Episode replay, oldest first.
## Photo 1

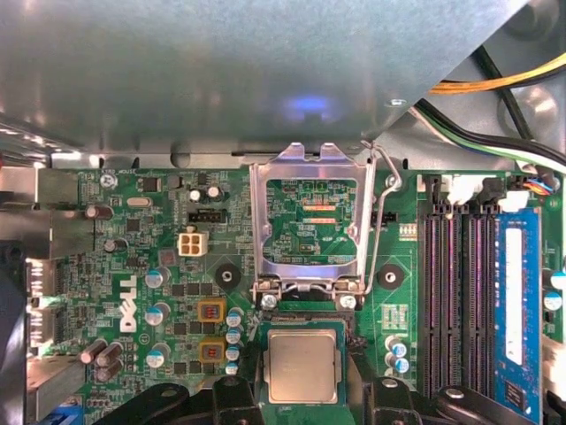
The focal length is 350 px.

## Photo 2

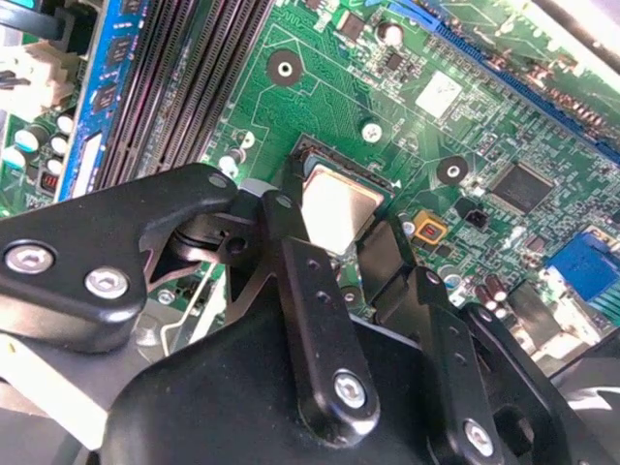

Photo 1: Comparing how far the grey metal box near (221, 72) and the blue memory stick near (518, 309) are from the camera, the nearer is the grey metal box.
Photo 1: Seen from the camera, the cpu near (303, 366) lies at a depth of 153 mm.
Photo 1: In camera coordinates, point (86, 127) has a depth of 124 mm.
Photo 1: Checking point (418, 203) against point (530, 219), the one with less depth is point (530, 219).
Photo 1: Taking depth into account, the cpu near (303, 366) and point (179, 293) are 65 mm apart.
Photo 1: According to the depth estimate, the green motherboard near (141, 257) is 163 mm from the camera.
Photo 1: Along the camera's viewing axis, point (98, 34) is 61 mm out.
